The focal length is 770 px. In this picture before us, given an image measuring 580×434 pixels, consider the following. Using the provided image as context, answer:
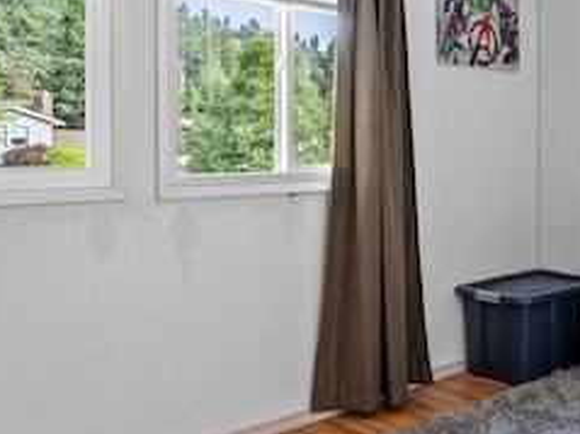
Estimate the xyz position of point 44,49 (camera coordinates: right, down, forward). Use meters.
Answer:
(-0.77, -0.56, 2.78)

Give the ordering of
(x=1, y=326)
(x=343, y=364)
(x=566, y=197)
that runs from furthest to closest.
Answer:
1. (x=566, y=197)
2. (x=343, y=364)
3. (x=1, y=326)

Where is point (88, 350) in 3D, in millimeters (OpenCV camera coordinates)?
(-631, 436, 2814)

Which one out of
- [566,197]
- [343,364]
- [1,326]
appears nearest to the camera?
[1,326]

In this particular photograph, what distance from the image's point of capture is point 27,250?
2.69m

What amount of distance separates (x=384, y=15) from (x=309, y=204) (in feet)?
2.92

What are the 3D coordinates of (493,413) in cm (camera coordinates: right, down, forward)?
(84, 81, 313)

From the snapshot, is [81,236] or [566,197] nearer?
[81,236]

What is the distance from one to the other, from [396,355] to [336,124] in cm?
102

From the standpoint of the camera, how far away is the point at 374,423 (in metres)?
3.24

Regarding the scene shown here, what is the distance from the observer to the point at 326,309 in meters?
3.30

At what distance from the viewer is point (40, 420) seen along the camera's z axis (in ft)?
8.95

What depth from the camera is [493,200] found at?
401 cm

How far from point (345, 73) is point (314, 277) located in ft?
2.84

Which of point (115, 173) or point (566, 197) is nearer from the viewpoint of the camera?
point (115, 173)

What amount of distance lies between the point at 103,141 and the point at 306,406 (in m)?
1.34

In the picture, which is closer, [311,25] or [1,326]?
[1,326]

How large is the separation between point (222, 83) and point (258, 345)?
104 cm

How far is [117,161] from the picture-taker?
284 centimetres

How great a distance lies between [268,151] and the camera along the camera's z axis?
328cm

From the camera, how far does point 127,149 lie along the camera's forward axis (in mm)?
2851

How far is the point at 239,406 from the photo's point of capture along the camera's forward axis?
3.16 m

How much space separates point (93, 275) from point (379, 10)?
1.58 meters
